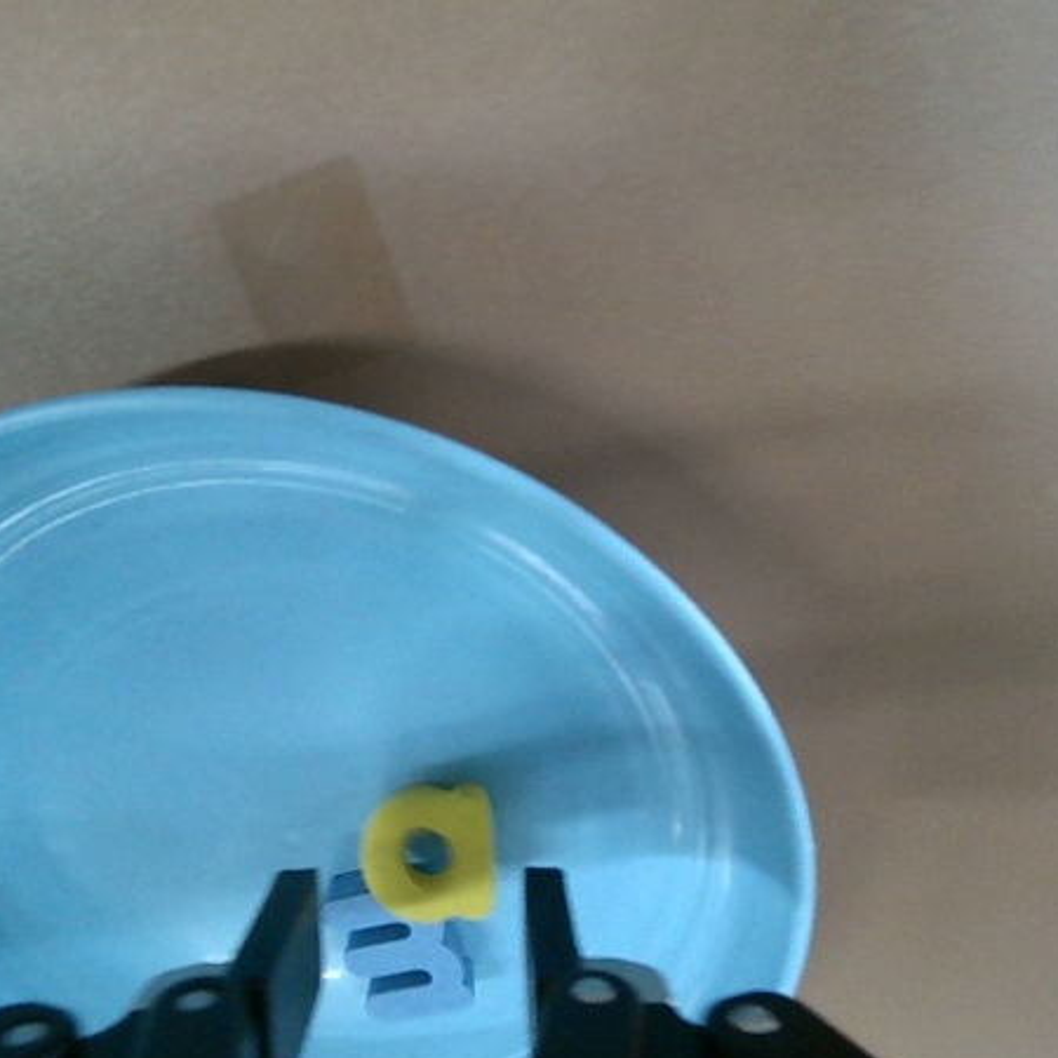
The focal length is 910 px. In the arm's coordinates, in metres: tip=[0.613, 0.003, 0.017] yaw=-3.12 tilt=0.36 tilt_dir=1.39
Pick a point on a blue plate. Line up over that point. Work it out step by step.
Blue plate: at (106, 659)
Where the gripper would land: (425, 889)
Error right in the image ≈ -0.059 m
Error up in the image ≈ 0.041 m
Image right, in the arm's axes = (cos(yaw), sin(yaw)) = (cos(-3.12), sin(-3.12)) = (-1.000, -0.022)
Image up, in the arm's axes = (-sin(yaw), cos(yaw)) = (0.022, -1.000)
Move = error right × image right + error up × image up = -0.059 × (-1.000, -0.022) + 0.041 × (0.022, -1.000) = (0.060, -0.040) m
Target = tip + move = (0.613, 0.003) + (0.060, -0.040) = (0.673, -0.037) m
Distance to move = √(0.060² + (-0.040)²) = 0.072 m
Lined up already (within 0.02 m)? 0.072 ≥ 0.02, so no
